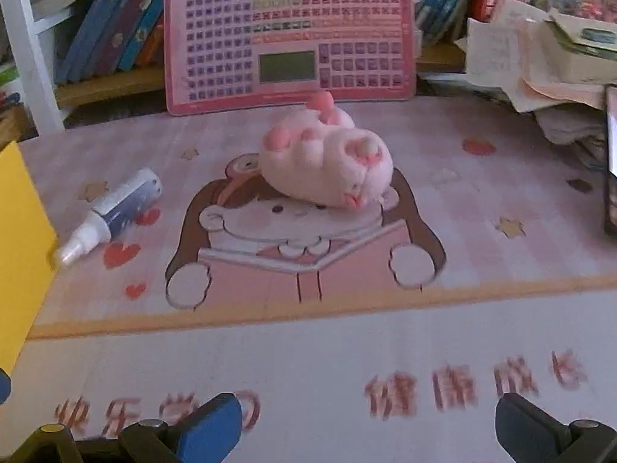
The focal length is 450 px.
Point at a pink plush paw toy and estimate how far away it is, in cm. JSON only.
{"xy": [315, 156], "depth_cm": 32.7}
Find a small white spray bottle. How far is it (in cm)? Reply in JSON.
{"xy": [114, 210], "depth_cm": 33.4}
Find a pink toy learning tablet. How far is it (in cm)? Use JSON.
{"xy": [268, 25], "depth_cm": 48.0}
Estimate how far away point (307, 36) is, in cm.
49.0
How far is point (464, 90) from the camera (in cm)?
56.7
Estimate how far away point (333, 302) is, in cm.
30.1
